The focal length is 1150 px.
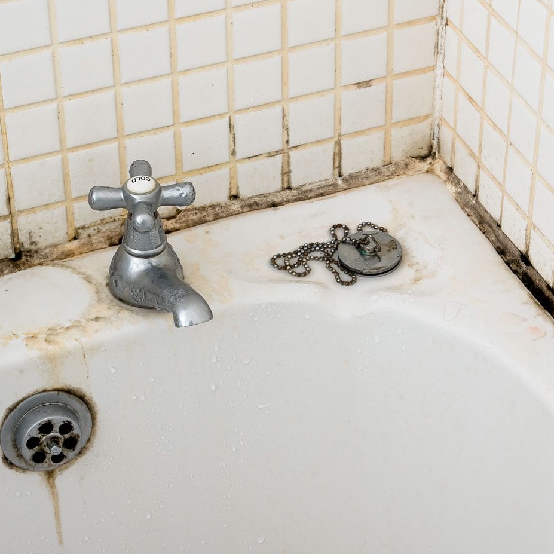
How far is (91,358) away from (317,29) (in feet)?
1.34

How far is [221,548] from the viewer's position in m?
1.30

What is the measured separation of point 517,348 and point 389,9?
1.24ft

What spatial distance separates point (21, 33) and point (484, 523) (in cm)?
67

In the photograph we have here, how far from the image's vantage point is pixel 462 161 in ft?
4.16

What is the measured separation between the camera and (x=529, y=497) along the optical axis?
1116 millimetres

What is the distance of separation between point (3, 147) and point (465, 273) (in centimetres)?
49

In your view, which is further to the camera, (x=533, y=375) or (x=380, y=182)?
(x=380, y=182)

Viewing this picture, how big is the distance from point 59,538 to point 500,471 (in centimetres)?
46

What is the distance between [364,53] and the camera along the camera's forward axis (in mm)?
1218

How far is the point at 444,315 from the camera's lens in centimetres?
117

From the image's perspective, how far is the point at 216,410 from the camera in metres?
1.22

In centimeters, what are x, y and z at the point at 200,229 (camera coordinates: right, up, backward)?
(-8, 5, -125)

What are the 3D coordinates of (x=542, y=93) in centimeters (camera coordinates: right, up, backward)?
(25, 17, -108)

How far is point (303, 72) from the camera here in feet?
3.95

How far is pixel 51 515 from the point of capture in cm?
119

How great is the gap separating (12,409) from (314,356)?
1.04 ft

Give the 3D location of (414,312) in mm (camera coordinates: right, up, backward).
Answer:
(141, -36, -1178)

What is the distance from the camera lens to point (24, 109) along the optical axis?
1109 mm
